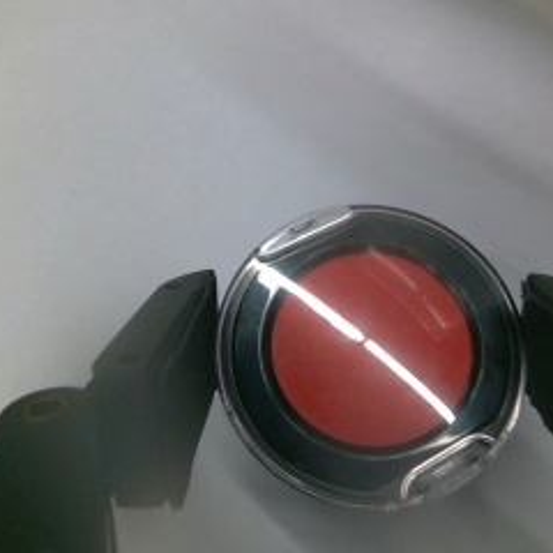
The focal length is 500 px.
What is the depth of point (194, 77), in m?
0.18
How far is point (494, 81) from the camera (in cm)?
17.1
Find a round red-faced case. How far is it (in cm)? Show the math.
Position in the image: (369, 358)
Edges: (220, 343), (521, 369)
Size in the image = sqrt((521 - 220)^2 + (369 - 343)^2) = 302 px
Real size ≈ 5.2 cm
Depth = focal length * real size / size in the image = 500 * 5.2 / 302 = 8.6 cm
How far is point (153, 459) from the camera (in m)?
0.07
